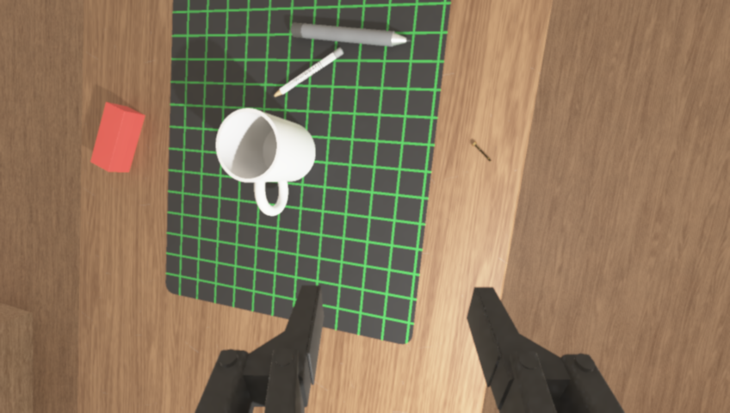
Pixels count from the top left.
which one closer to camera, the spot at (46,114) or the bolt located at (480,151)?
The bolt located at (480,151)
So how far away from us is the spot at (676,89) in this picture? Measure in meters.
Approximately 1.030 m
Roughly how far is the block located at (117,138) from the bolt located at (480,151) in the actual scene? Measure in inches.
Approximately 17.7 in
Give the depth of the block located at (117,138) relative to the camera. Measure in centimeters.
Approximately 42.5 cm
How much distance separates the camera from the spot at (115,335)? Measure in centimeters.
Approximately 49.5 cm
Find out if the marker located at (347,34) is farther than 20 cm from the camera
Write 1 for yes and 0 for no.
1
